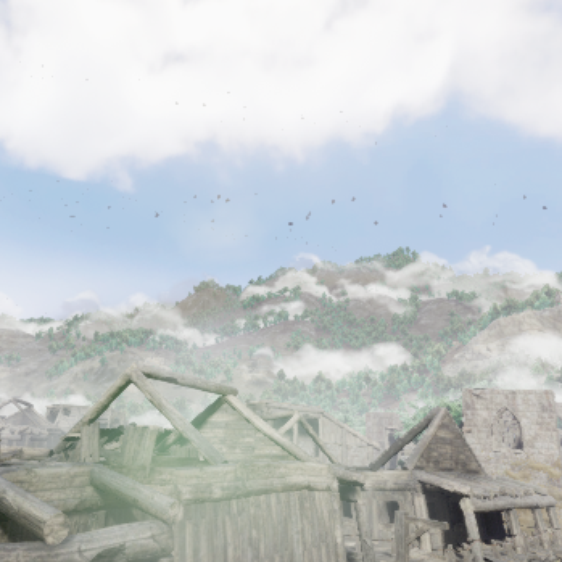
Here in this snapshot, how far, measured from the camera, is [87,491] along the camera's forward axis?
32.3 ft

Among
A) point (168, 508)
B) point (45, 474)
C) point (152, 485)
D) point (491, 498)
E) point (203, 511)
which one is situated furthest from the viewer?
point (491, 498)

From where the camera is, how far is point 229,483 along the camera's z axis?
13.4 metres

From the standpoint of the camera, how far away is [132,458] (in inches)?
454

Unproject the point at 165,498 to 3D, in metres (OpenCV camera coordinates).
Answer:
(-2.12, 3.92, 8.93)

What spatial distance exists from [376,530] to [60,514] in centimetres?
1922

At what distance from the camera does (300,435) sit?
48.8 meters

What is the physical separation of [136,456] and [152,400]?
481 centimetres

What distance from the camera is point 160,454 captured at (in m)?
13.2

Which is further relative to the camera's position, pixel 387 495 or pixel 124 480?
pixel 387 495

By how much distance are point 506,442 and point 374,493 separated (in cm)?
2574

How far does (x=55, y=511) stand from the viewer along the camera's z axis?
7.15 metres

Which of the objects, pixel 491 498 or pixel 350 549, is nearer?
pixel 350 549

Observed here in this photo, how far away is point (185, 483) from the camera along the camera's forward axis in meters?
12.2

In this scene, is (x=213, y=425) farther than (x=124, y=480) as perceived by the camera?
Yes

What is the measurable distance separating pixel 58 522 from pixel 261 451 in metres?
12.5

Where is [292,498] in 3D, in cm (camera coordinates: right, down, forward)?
(21, 655, 1543)

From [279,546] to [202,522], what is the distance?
324 centimetres

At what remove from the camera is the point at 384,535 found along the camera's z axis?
75.4 feet

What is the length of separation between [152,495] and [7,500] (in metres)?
2.48

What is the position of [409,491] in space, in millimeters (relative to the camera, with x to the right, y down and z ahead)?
(5283, 9143, 22876)

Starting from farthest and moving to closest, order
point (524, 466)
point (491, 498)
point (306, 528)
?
point (524, 466)
point (491, 498)
point (306, 528)

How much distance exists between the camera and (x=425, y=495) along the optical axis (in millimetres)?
23523
